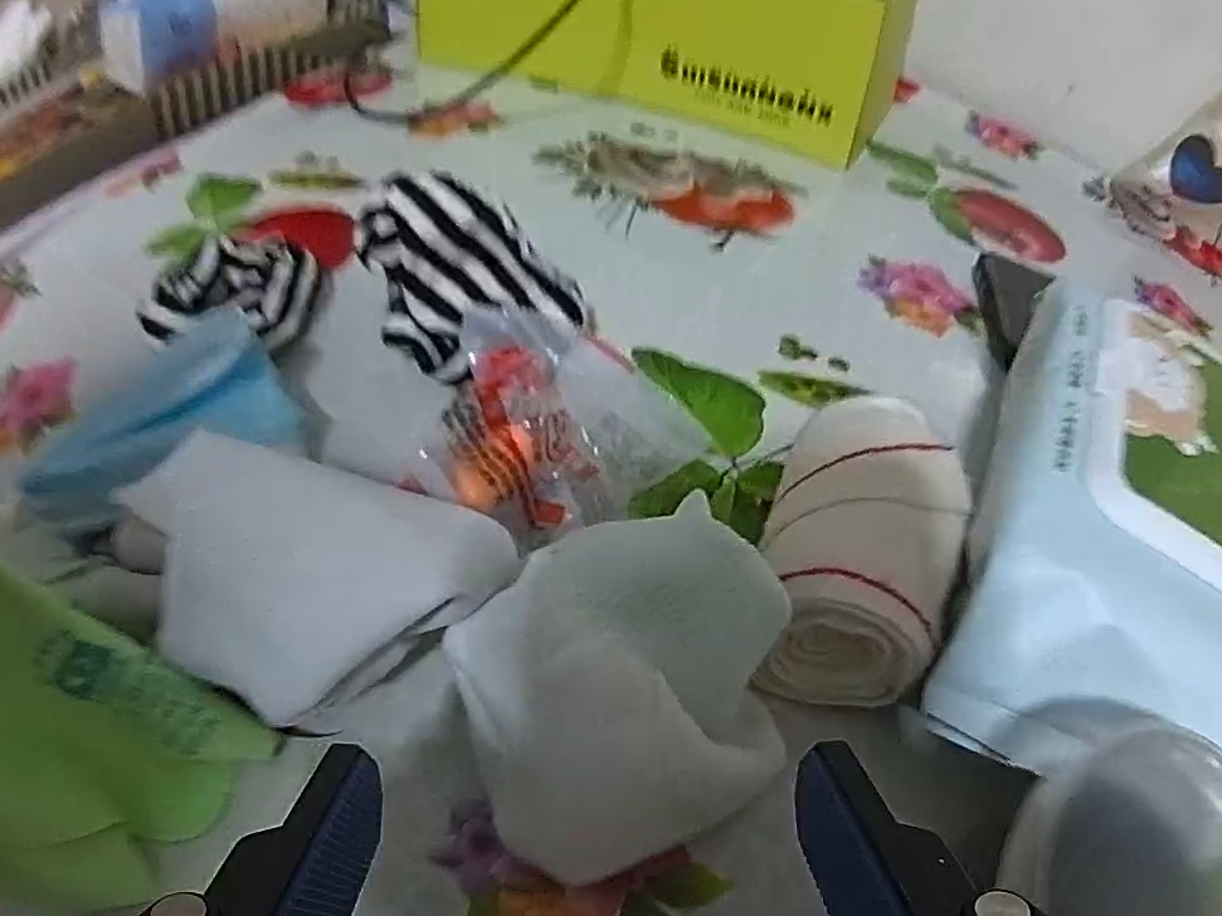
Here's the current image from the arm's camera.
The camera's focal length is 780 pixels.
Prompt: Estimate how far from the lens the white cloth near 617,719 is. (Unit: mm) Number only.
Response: 137

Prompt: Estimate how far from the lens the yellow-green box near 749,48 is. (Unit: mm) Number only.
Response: 312

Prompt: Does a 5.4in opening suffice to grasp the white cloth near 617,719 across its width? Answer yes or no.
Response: yes

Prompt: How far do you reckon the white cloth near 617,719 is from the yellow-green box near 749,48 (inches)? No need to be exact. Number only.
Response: 13

